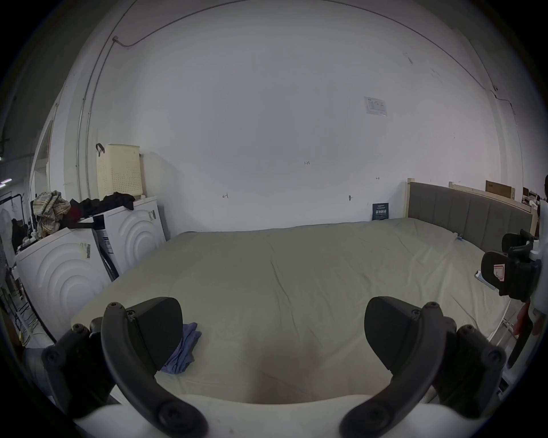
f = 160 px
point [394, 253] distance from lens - 63.0 cm
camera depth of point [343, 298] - 44.5 cm
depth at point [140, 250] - 88.2 cm
